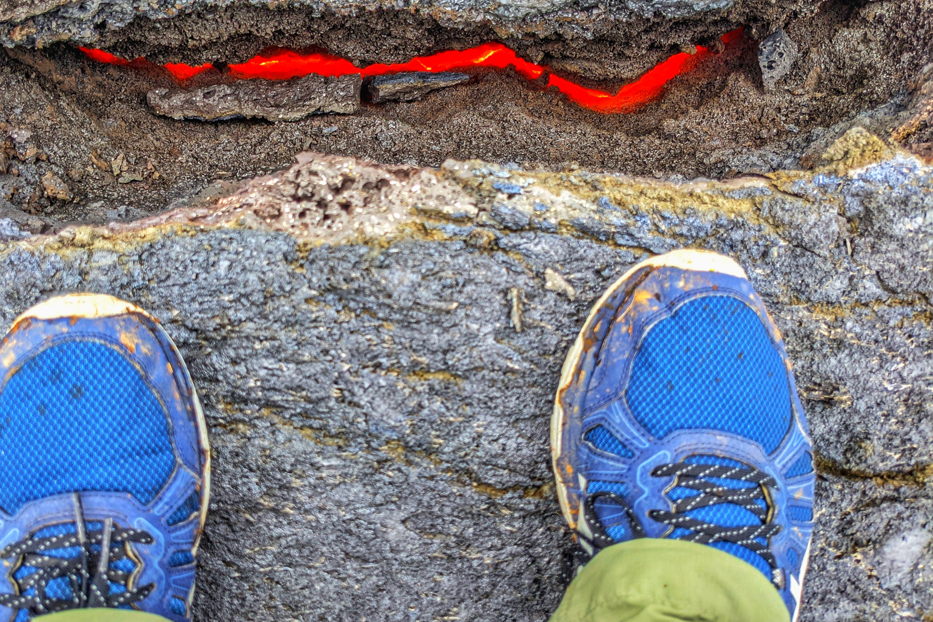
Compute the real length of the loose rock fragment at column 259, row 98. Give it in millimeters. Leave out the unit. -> 109
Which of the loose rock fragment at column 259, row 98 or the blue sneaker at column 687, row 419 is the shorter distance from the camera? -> blue sneaker
